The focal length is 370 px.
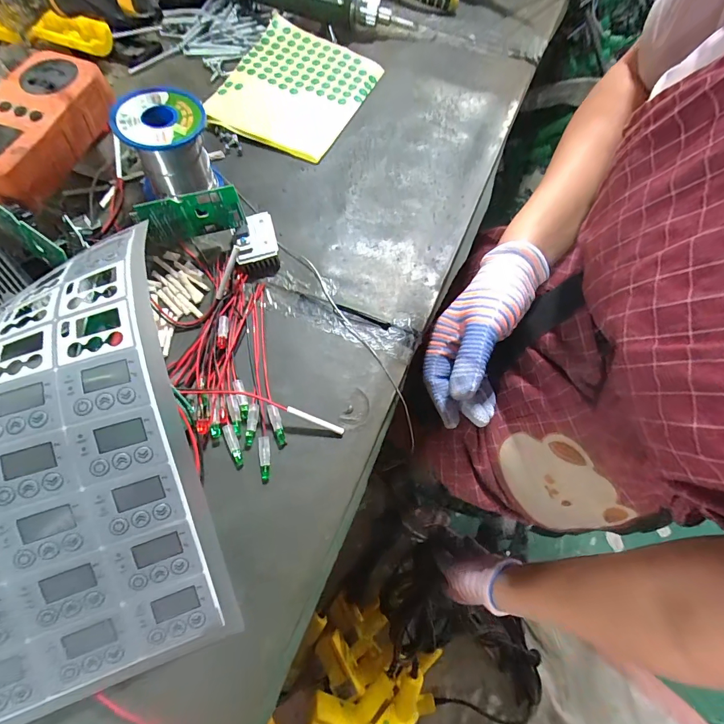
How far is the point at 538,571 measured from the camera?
1.260 ft

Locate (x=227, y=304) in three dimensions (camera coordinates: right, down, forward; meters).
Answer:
(-0.102, -0.043, 0.282)

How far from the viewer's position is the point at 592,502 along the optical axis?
327 millimetres

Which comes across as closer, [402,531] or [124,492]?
[124,492]

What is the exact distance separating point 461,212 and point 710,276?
19.6cm

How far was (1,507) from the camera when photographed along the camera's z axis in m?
0.173

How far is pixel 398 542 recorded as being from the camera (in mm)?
894

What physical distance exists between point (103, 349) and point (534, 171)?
5.235ft

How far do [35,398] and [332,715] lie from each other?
0.763 metres

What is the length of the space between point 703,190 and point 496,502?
29.8 cm

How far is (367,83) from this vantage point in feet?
1.305

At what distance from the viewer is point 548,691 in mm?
789

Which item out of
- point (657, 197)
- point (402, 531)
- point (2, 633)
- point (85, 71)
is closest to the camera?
point (2, 633)

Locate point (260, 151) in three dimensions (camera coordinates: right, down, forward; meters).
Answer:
(-0.096, -0.196, 0.358)

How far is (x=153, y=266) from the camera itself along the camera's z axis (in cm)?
30.0

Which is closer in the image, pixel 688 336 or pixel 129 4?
pixel 688 336

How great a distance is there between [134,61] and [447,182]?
1.219 feet

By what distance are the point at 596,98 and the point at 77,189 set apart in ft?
1.510

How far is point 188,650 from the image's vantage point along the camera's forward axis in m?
0.196

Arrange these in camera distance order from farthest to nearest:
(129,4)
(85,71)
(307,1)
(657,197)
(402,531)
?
(402,531), (307,1), (85,71), (129,4), (657,197)

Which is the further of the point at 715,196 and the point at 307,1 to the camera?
the point at 307,1

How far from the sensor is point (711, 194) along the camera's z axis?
0.617 ft
